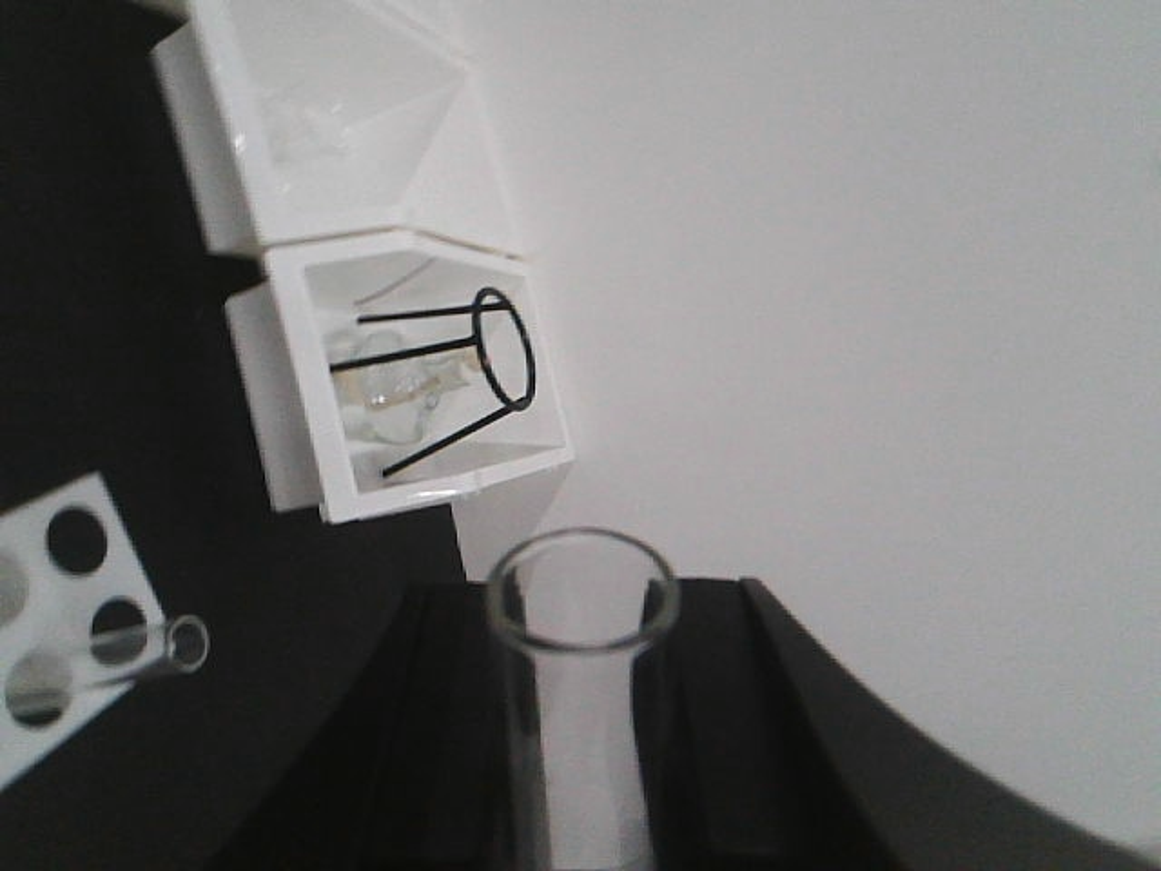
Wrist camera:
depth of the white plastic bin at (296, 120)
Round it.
65 cm
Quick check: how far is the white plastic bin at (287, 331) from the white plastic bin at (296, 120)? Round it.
24 cm
